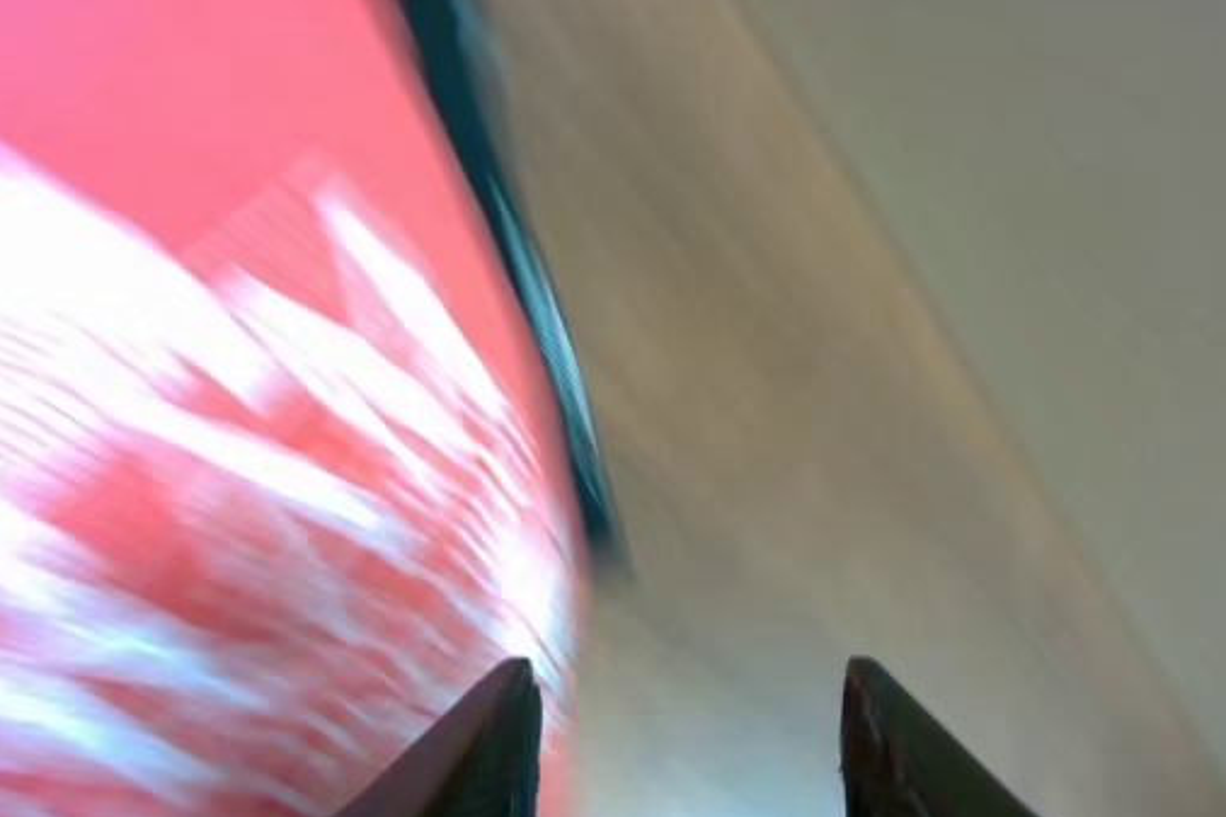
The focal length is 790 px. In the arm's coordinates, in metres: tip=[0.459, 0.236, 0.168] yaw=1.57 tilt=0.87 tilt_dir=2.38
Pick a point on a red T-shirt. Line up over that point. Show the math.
Red T-shirt: pixel (139, 464)
Where the gripper would land: (307, 586)
Gap right in the image: about -0.045 m
Gap up in the image: about 0.034 m
Image right, in the arm's axes = (cos(yaw), sin(yaw)) = (cos(1.57), sin(1.57)) = (0.001, 1.000)
Image up, in the arm's axes = (-sin(yaw), cos(yaw)) = (-1.000, 0.001)
Move = gap right * image right + gap up * image up = -0.045 * (0.001, 1.000) + 0.034 * (-1.000, 0.001) = (-0.034, -0.045) m
Goal = tip + move = (0.459, 0.236) + (-0.034, -0.045) = (0.425, 0.191) m
Length of the move = sqrt((-0.034)^2 + (-0.045)^2) = 0.056 m
Lined up to begin with (within 0.02 m)? 0.056 >= 0.02, so no
